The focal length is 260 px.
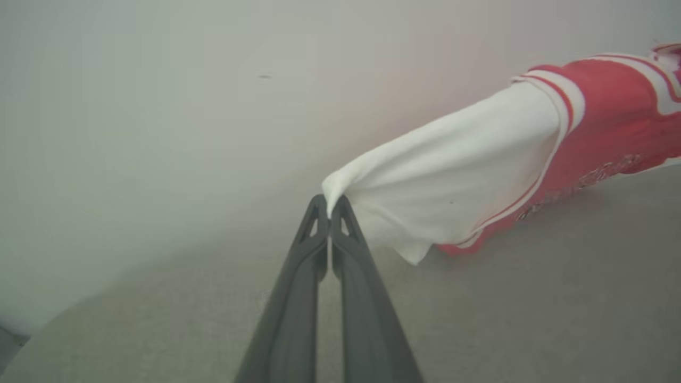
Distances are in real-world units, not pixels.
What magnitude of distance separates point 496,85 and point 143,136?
0.49 m

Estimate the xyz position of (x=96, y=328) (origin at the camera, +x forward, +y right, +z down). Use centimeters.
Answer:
(23.9, -23.9, 14.3)

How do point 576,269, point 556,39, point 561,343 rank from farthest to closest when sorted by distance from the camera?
point 556,39
point 576,269
point 561,343

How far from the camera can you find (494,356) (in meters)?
0.19

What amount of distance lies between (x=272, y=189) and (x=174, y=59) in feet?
0.69

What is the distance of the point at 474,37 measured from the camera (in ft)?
1.07

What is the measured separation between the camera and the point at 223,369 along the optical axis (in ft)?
0.65

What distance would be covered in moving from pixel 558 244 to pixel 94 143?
1.949ft

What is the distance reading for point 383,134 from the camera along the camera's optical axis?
0.38 meters

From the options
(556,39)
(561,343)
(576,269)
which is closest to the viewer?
(561,343)

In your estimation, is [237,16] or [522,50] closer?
[237,16]

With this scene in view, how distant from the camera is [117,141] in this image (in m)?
0.34

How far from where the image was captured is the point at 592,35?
1.126ft

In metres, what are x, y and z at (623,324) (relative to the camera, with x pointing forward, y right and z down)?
(0.200, 0.237, 0.119)

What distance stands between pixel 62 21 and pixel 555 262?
0.59 metres

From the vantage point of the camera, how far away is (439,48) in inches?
12.97

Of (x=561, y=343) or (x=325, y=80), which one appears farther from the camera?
(x=325, y=80)

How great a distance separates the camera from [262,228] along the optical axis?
44.6cm

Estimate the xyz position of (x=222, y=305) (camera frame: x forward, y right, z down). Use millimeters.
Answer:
(249, -115, 119)

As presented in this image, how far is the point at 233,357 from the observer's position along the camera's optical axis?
205 millimetres

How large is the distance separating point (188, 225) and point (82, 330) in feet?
0.66

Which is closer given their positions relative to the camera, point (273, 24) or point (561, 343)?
point (561, 343)

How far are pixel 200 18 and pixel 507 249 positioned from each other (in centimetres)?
42.8
